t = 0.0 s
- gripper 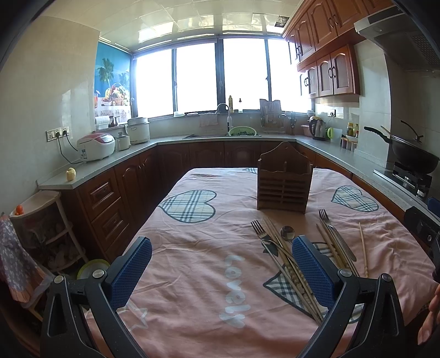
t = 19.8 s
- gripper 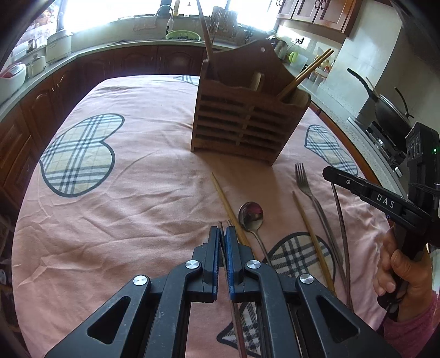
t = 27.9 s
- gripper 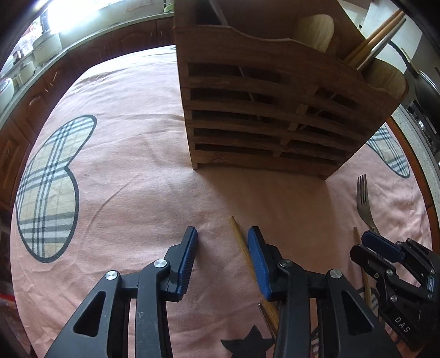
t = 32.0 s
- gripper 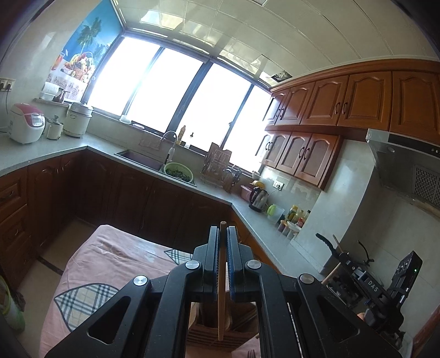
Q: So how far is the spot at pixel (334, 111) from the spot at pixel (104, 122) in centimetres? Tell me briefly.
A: Best guess: 227.6 cm.
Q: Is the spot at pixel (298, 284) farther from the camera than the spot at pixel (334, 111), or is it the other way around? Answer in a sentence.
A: The farther one is the spot at pixel (334, 111).
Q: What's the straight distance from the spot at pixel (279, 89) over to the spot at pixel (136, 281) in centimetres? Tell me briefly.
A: Estimated: 228.1 cm.
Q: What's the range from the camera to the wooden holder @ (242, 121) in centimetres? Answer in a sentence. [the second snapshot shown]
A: The camera is 21.8 cm from the wooden holder @ (242, 121).
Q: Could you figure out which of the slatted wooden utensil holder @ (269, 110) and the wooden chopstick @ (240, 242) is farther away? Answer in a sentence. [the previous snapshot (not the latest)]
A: The wooden chopstick is further.
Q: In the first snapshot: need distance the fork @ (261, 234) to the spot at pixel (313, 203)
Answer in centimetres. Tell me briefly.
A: Straight line: 23.6 cm.
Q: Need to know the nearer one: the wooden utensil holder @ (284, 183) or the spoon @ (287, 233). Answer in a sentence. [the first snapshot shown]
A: The spoon is in front.
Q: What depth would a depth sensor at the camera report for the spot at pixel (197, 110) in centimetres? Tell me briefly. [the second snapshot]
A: 20.5 cm.
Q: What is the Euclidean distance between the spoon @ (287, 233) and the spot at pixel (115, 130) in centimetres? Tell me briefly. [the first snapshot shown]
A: Close to 202.6 cm.
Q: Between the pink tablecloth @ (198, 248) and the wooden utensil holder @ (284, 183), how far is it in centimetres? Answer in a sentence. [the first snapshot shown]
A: They're about 27.2 cm apart.
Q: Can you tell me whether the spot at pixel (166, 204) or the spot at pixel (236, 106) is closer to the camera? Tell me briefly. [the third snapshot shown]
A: Looks like the spot at pixel (236, 106).
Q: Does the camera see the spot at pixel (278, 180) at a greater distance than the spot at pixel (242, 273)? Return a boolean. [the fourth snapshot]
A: True
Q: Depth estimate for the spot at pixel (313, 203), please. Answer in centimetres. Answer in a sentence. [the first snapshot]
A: That's 48.5 cm.
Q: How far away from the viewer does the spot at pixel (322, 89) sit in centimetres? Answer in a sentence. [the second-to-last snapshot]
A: It's roughly 6.6 cm from the lens.
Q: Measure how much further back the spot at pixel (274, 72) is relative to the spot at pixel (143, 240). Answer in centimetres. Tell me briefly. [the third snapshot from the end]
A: Around 4.4 cm deeper.
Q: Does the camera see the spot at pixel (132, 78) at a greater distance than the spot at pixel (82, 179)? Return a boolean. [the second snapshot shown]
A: True
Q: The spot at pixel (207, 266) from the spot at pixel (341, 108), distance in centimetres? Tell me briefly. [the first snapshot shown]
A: Around 200.2 cm, point to point.
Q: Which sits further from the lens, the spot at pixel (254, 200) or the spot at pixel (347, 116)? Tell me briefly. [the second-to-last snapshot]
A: The spot at pixel (254, 200), I'd say.
